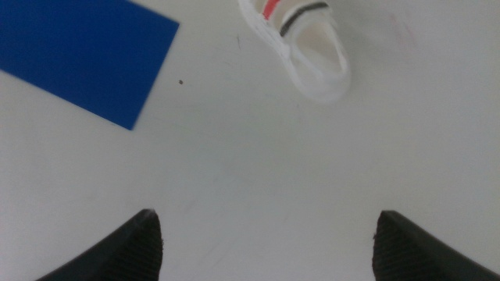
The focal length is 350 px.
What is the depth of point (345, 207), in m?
0.315
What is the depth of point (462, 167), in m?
0.311
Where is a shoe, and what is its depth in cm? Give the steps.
Pixel: (301, 39)
Edge pixels: (279, 56), (331, 16)
Apparent size = sqrt((331 - 279)**2 + (56 - 16)**2) = 66 px
Actual size ~ 5.4 cm
Distance = focal length * actual size / apparent size = 350 * 5.4 / 66 = 28.6 cm
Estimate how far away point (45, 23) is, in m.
0.311
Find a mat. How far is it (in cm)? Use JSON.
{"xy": [78, 54], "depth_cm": 31.2}
